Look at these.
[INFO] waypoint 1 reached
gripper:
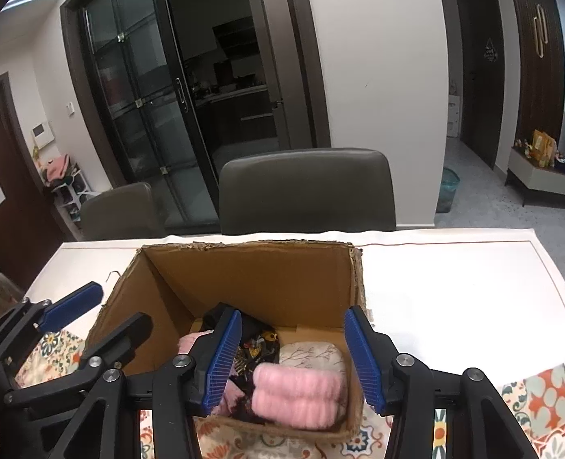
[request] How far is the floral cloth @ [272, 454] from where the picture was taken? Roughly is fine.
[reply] ~7 inches.
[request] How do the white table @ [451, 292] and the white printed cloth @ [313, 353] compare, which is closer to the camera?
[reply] The white printed cloth.
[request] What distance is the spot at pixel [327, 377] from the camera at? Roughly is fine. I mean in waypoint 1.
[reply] ~7 inches.
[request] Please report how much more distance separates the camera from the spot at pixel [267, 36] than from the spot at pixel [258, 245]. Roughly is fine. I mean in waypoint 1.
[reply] ~33 inches.
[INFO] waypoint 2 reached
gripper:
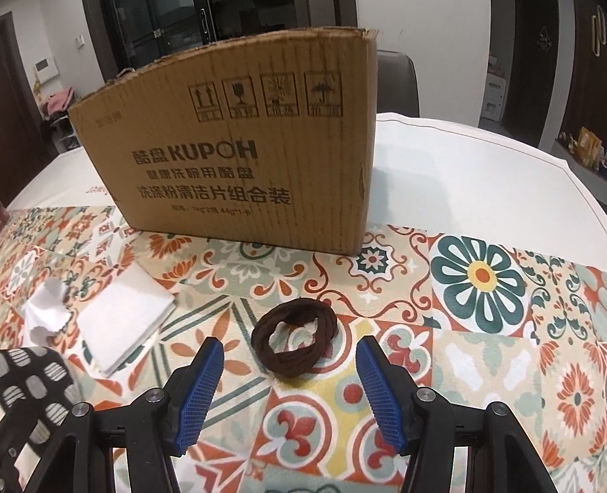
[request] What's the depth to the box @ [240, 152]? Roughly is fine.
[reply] ~6 inches.
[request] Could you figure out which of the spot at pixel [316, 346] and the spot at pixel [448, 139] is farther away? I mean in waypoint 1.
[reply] The spot at pixel [448, 139].
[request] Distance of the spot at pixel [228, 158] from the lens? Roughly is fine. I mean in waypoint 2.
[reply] ~6 inches.
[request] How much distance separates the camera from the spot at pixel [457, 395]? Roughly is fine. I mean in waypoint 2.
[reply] ~5 inches.
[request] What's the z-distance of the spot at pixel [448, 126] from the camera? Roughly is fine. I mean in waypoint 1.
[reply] ~99 inches.
